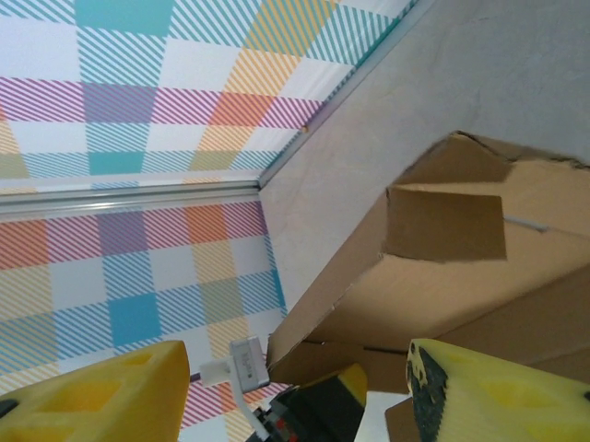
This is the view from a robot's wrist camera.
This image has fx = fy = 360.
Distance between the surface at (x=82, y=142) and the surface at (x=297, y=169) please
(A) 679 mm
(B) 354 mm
B
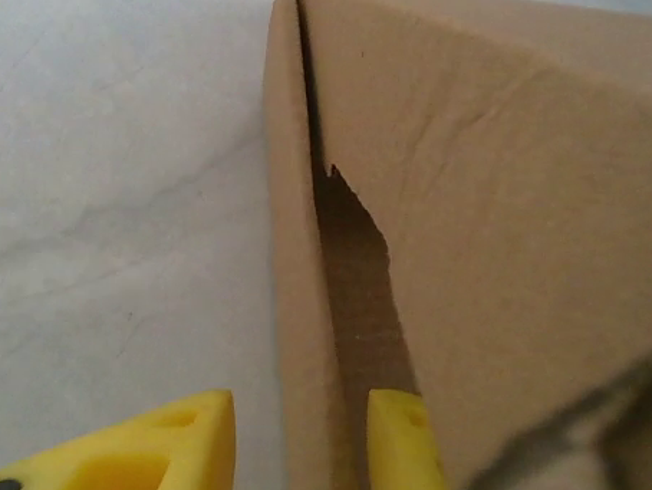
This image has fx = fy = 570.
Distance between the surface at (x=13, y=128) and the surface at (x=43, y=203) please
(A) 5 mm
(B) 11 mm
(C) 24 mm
C
